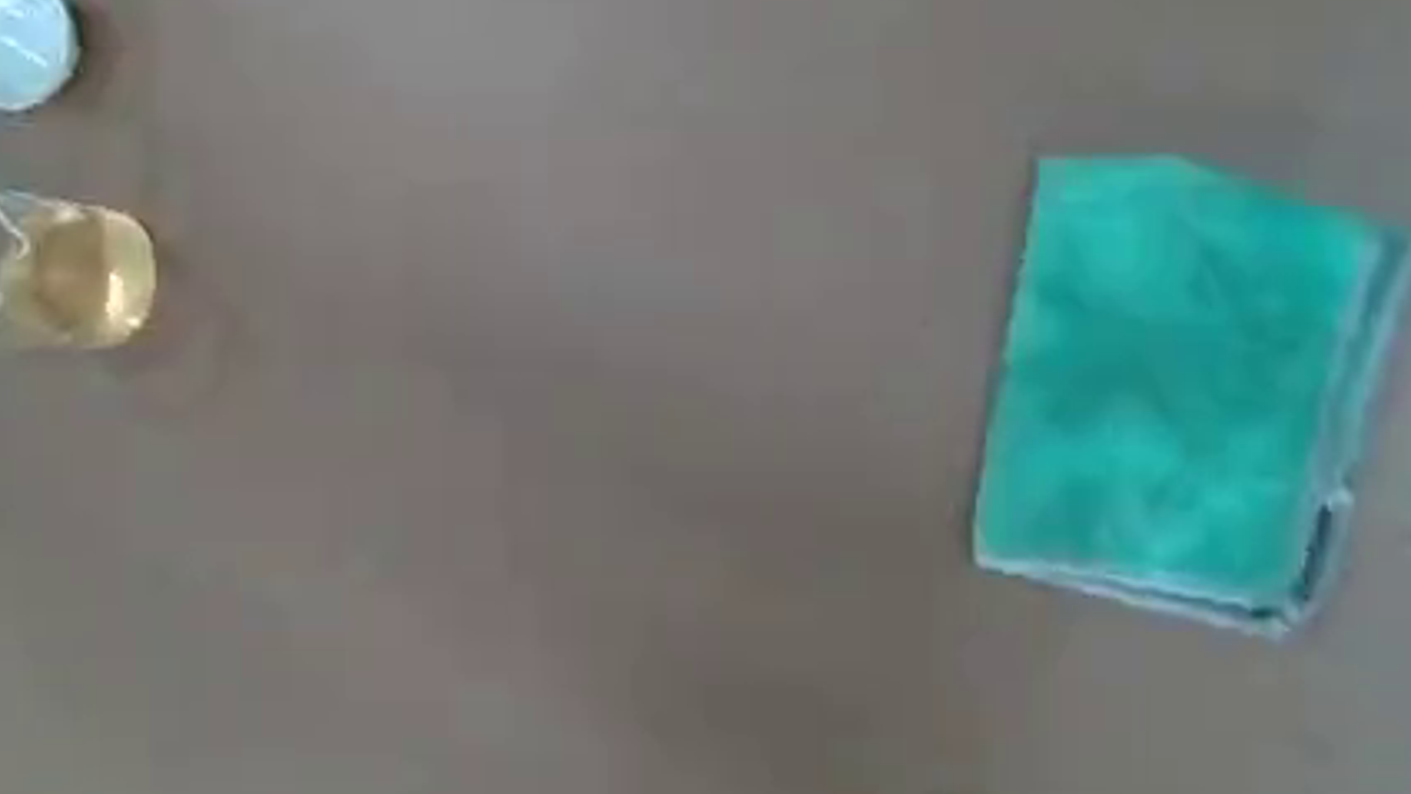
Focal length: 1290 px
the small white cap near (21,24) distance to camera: 637 mm
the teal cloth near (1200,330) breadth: 115 mm
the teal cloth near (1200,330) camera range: 425 mm
